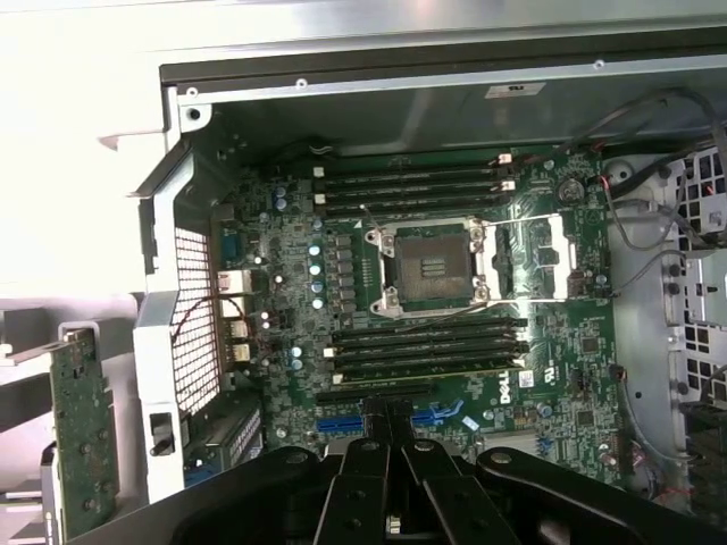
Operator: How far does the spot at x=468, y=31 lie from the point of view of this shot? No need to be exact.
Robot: 20 centimetres
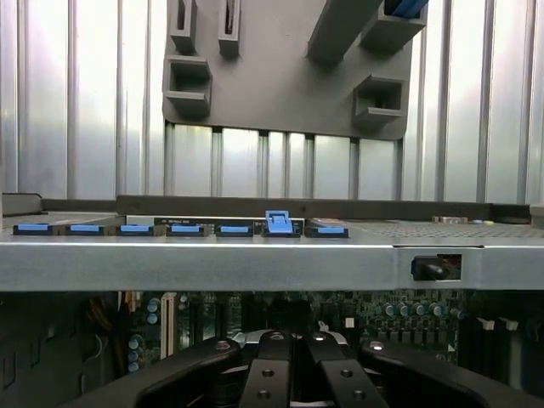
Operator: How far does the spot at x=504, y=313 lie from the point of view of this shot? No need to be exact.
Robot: 28 centimetres
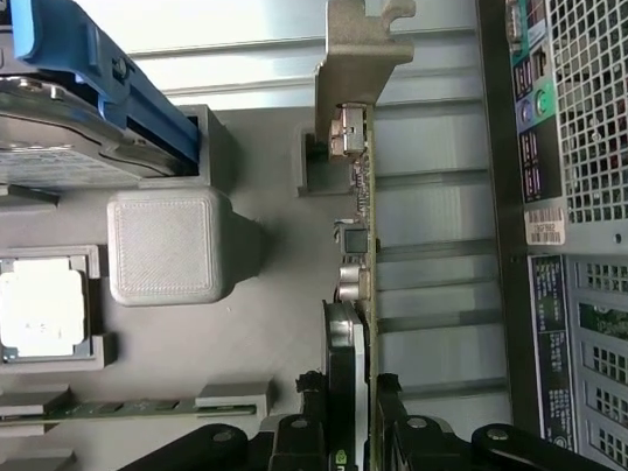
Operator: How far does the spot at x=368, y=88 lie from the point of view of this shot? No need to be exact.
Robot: 14 centimetres
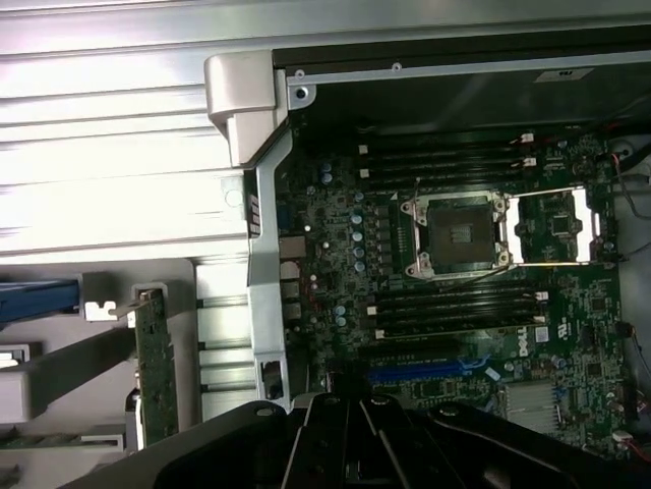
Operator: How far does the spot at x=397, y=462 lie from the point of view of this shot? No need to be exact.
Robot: 8 centimetres
